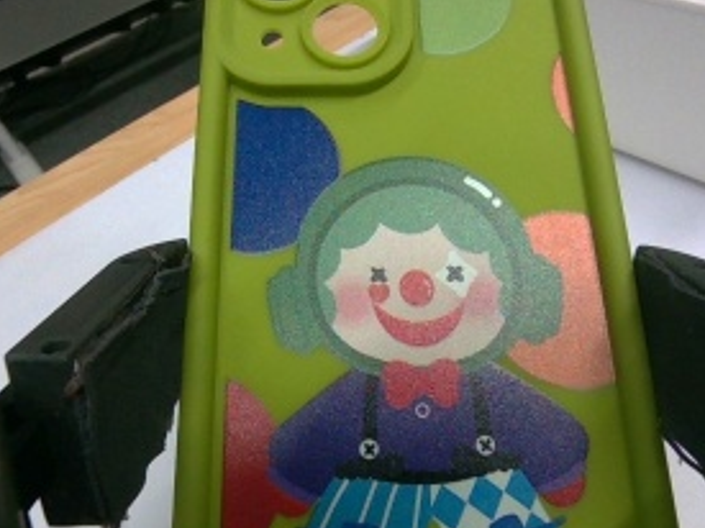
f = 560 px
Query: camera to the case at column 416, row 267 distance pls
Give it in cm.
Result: 8.6 cm from the camera.
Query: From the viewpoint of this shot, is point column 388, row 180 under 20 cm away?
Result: Yes
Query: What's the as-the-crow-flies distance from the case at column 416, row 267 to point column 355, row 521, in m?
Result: I'd say 0.037 m.
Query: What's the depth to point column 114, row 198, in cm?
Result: Around 36.4 cm.
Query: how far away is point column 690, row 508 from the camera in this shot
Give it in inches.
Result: About 7.7 in from the camera.
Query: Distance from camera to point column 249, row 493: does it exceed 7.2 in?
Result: No
